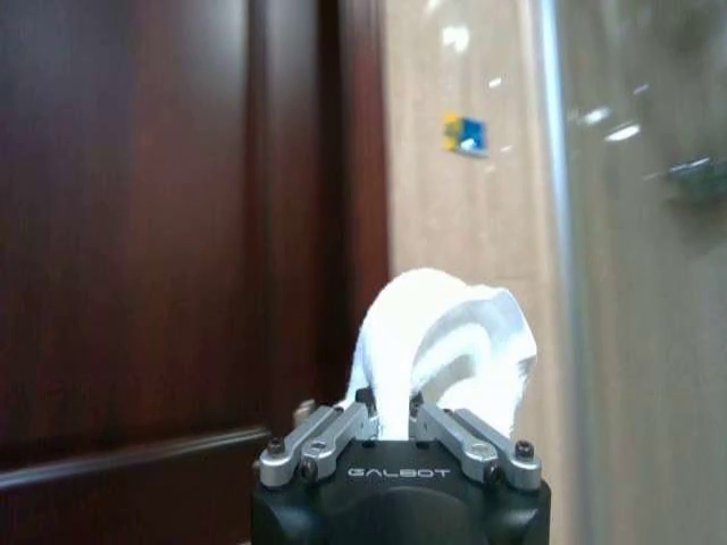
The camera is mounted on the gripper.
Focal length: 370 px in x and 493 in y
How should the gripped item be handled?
Grip it firmly and avoid snagging it.
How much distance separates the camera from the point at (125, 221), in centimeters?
approximately 59.0 cm
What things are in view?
A robot gripper holding a white cloth, dark reddish-brown wood panelling, a beige surface, a metallic strip and a small blue and yellow item.
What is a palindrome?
A palindrome is a word or phrase that reads the same forwards and backwards, such as "level".
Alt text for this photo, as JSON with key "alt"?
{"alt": "A black and silver robot gripper holds a white cloth near dark wood panelling."}
